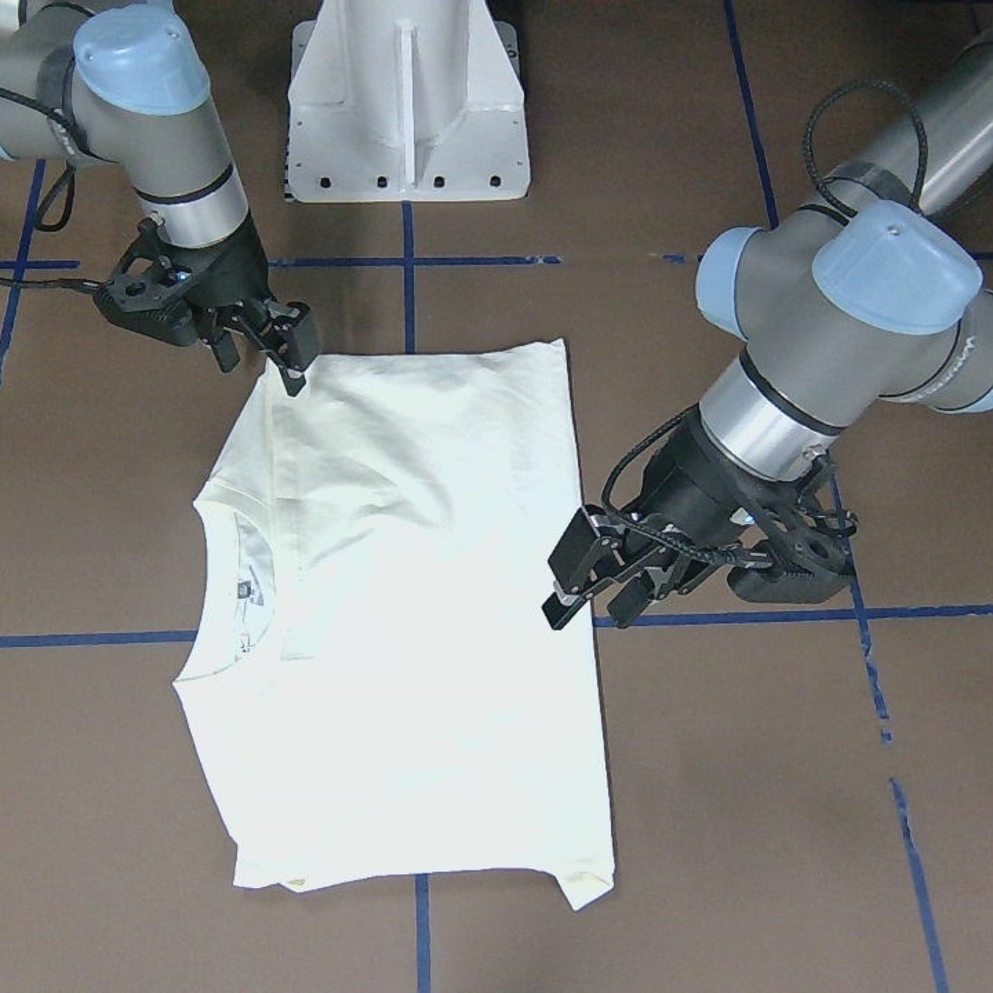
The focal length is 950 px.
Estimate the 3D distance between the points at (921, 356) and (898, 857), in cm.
46.1
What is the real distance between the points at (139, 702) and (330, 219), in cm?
53.4
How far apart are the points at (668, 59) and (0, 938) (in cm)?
112.5
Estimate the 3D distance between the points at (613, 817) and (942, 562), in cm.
39.8
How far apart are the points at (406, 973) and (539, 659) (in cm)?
26.5
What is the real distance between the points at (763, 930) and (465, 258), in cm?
69.1
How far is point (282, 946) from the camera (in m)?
0.725
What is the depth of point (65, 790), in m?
0.765
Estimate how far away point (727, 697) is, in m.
0.819
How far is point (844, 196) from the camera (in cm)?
66.3
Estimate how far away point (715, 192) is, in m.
1.063
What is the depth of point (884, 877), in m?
0.758
